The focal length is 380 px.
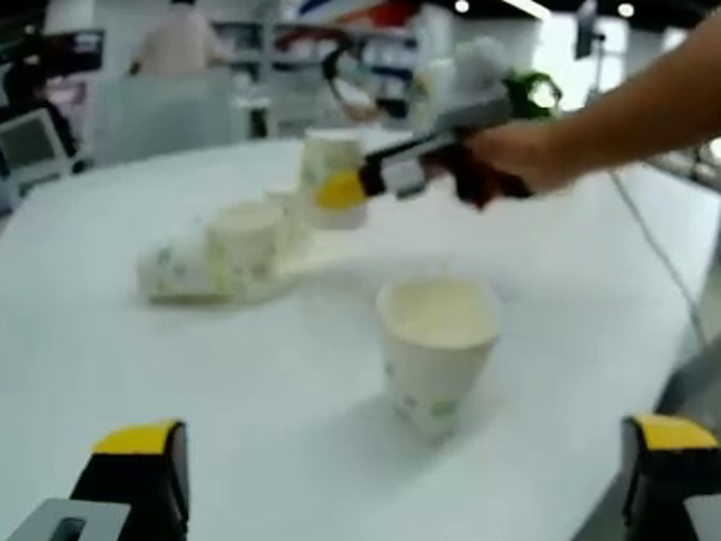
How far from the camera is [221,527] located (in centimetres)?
16.8

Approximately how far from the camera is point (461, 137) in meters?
0.288

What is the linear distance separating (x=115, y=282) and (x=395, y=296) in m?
0.352

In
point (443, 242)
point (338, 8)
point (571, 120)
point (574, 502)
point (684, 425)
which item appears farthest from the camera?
point (338, 8)

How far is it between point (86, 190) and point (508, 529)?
0.968m

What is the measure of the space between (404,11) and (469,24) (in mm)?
1164

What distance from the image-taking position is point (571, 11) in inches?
160.58

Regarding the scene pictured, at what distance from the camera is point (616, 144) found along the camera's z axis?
0.261m

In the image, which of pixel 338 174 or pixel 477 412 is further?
pixel 338 174

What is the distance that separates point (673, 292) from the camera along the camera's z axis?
40.4 cm

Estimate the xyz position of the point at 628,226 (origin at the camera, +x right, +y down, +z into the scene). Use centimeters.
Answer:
(53.6, -8.7, 62.9)

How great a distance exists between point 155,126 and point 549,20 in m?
5.928

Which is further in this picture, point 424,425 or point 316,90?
point 316,90

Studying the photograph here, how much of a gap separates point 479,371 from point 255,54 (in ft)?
17.733

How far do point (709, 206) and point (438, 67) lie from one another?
1360 mm

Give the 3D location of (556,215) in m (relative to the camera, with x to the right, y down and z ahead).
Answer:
(0.370, -0.103, 0.652)

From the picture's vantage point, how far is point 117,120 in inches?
36.31

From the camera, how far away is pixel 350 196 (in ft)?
1.048

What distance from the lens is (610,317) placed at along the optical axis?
1.163 feet

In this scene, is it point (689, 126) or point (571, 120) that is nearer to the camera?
point (689, 126)

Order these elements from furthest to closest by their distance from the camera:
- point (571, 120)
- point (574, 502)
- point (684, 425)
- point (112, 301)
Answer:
point (112, 301) → point (571, 120) → point (574, 502) → point (684, 425)

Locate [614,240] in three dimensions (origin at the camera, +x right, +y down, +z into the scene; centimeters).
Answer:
(43.8, -5.0, 55.8)

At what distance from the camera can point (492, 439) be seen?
0.230m
